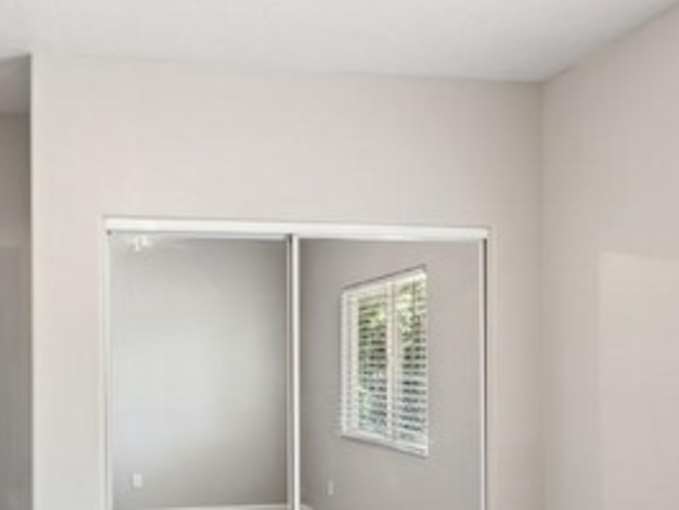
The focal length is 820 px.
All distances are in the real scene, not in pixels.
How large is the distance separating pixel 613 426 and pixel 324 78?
1.90 metres

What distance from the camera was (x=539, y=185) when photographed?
4076 mm

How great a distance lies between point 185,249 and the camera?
3.54m

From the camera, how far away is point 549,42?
3.59 m

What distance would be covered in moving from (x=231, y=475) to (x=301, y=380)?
1.74 feet

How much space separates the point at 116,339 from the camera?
11.1 feet

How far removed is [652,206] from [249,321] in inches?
64.3

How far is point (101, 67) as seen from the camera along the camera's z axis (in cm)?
346

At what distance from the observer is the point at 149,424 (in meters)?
3.44

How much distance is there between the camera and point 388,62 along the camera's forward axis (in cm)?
373

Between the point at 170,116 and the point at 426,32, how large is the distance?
1080 millimetres

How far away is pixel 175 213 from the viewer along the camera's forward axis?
11.5ft

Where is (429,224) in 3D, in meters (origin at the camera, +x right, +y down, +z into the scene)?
(0.38, -0.12, 3.89)

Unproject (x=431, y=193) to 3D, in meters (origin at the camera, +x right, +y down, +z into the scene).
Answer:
(0.39, -0.26, 3.91)

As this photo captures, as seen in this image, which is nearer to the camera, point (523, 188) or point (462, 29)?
point (462, 29)

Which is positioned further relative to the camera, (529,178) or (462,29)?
(529,178)

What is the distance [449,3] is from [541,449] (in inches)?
79.1

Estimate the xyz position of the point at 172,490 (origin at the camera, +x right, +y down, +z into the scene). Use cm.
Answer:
(-73, 104, 348)

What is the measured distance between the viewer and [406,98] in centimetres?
391

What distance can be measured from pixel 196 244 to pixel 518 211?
1.50m
